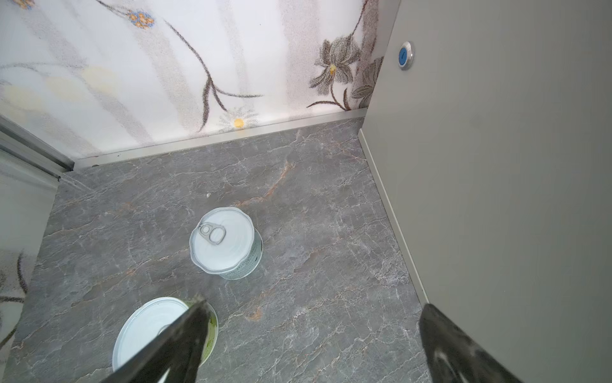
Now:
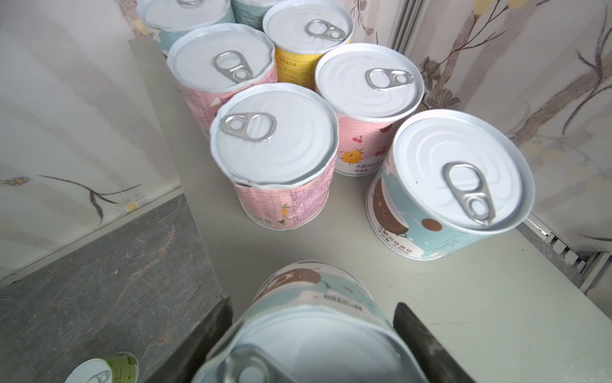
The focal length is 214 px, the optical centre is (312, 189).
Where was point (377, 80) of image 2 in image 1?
out of view
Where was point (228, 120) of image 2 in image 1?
out of view
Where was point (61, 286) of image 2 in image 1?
[142, 189]
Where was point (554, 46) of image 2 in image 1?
out of view
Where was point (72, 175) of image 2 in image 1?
[202, 42]
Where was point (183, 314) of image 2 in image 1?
[285, 288]
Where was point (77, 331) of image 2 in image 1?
[149, 253]
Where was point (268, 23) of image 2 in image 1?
out of view
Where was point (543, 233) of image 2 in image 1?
out of view
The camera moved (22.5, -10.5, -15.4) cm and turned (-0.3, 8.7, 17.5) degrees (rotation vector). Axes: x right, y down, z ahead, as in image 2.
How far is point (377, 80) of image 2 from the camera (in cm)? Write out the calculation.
Same point in image 1: out of view, so can't triangulate
Estimated depth: about 14.9 cm
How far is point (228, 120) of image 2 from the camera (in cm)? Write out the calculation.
Same point in image 1: out of view, so can't triangulate
Estimated depth: about 12.7 cm
